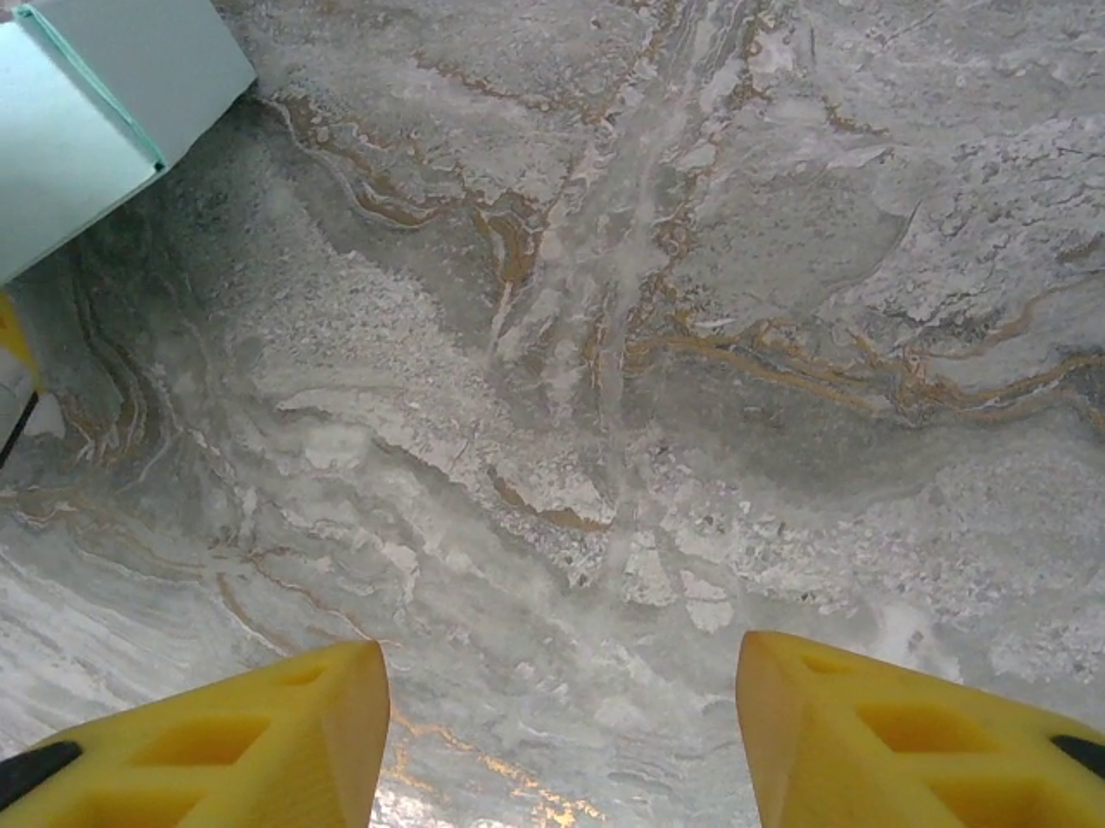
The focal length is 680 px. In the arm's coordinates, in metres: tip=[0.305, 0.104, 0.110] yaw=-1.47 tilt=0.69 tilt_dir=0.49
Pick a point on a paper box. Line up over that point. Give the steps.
Paper box: pixel (87, 121)
Where the gripper would land: (666, 607)
Offset right in the picture ≈ -0.122 m
Offset up in the picture ≈ 0.121 m
Picture right, in the arm's axes = (cos(yaw), sin(yaw)) = (cos(-1.47), sin(-1.47)) = (0.101, -0.995)
Picture up, in the arm's axes = (-sin(yaw), cos(yaw)) = (0.995, 0.101)
Move = offset right * picture right + offset up * picture up = -0.122 * (0.101, -0.995) + 0.121 * (0.995, 0.101) = (0.108, 0.134) m
New position = tip + move = (0.305, 0.104) + (0.108, 0.134) = (0.413, 0.238) m
Distance to move = sqrt(0.108^2 + 0.134^2) = 0.172 m
Lined up before the move (within 0.02 m)? 0.172 >= 0.02, so no
